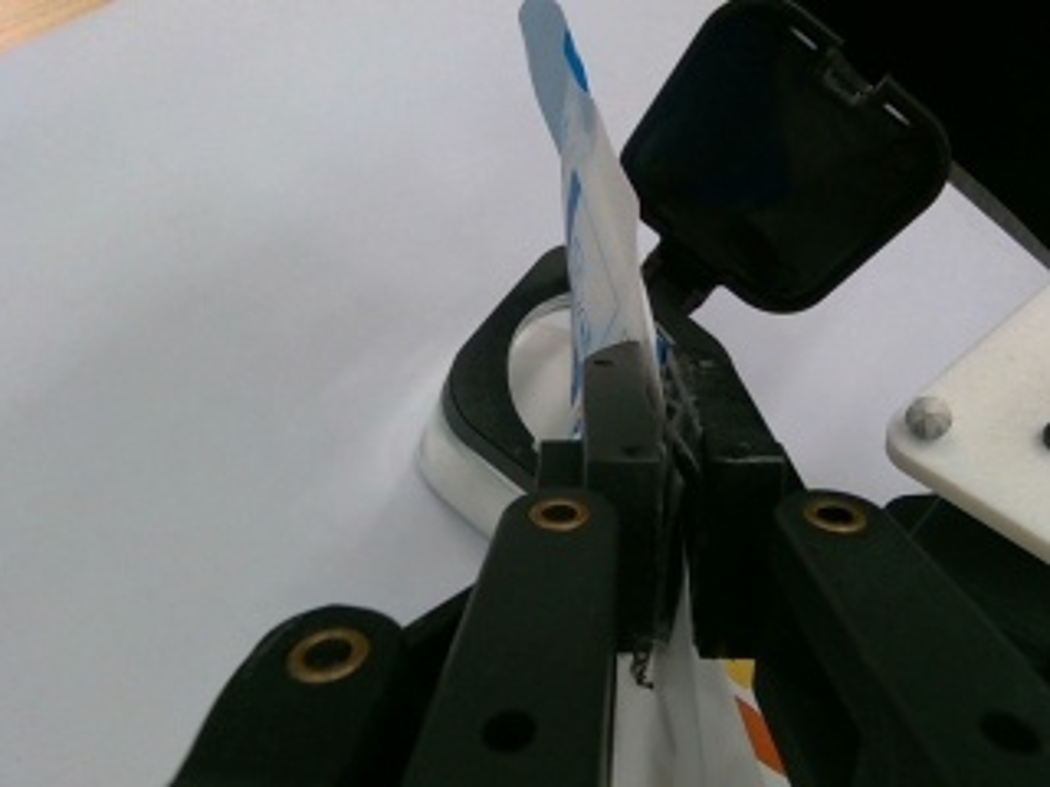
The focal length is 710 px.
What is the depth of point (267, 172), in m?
0.284
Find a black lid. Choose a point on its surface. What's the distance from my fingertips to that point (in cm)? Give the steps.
Where the fingertips would meet: at (644, 406), depth ≈ 11.2 cm
Black lid: at (785, 155), depth ≈ 18.9 cm
Forward = object depth − fingertip depth = 18.9 − 11.2 = 7.7 cm
Right of the fingertips ≈ 4.4 cm
Down from the fingertips ≈ -6.5 cm
Total distance = √(forward² + right² + down²) = √(7.7² + 4.4² + (-6.5)²) = 11.0 cm
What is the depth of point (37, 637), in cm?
20.7
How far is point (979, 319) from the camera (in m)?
0.391
